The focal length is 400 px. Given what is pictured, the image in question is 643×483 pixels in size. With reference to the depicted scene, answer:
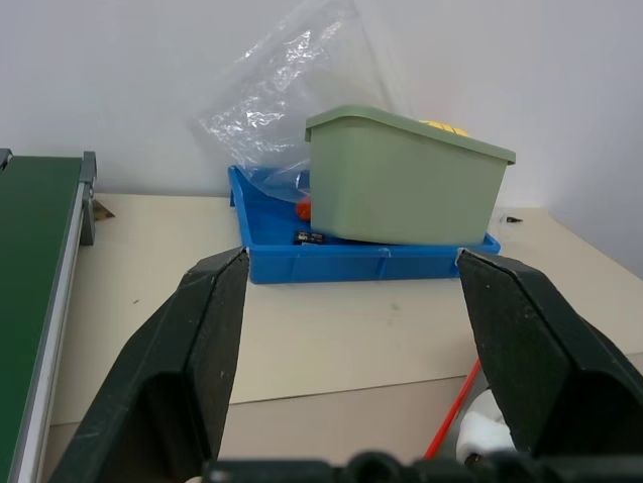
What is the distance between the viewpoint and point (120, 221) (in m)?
0.538

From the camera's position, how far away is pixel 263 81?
570 mm

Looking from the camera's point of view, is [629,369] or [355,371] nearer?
[629,369]

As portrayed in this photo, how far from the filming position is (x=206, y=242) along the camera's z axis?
1.743ft

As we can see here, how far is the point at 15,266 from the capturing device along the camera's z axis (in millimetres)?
334

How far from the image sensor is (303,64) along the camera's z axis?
1.890 feet

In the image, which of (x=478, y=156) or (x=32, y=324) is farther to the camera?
(x=478, y=156)

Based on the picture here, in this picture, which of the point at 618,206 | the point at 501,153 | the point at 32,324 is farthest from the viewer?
the point at 618,206

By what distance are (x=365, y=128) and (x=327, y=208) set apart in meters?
0.104

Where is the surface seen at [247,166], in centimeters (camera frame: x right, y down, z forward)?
(-10.7, -11.0, 57.9)

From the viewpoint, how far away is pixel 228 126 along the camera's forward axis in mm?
576

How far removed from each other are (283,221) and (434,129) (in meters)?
0.249

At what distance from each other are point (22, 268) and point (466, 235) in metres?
0.506

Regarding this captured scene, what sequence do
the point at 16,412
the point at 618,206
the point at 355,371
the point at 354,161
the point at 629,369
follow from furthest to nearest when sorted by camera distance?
the point at 618,206 → the point at 354,161 → the point at 355,371 → the point at 16,412 → the point at 629,369

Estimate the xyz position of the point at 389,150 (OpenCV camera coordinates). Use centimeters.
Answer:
(8.1, -11.0, 47.8)

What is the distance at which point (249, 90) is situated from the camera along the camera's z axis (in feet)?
1.870

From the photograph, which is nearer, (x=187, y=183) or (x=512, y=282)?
(x=512, y=282)

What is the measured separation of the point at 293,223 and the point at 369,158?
0.580 ft

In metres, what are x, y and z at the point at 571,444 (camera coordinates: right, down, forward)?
(0.042, 0.034, 0.065)

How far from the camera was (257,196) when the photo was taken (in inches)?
23.56

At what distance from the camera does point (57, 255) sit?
357mm

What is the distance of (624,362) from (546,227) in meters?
0.840

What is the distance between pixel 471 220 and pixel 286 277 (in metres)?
0.270
